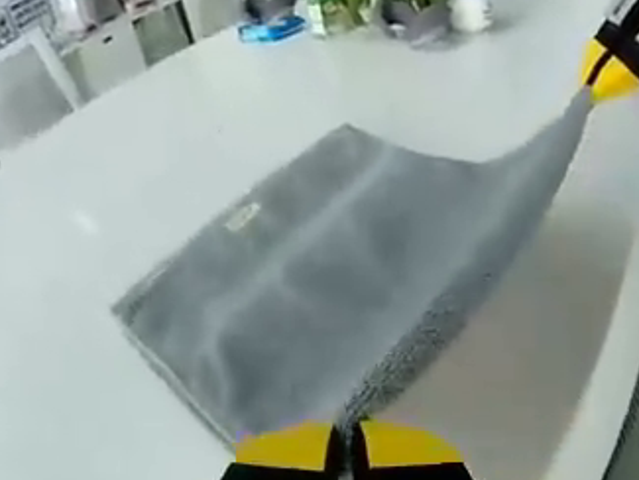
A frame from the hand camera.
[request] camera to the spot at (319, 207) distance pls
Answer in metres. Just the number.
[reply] 0.411
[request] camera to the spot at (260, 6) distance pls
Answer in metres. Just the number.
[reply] 0.950
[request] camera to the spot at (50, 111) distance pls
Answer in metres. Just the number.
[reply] 1.043
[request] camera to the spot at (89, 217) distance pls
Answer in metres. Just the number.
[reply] 0.512
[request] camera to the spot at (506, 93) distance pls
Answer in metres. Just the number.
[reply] 0.533
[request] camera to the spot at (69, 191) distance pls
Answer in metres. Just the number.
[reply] 0.587
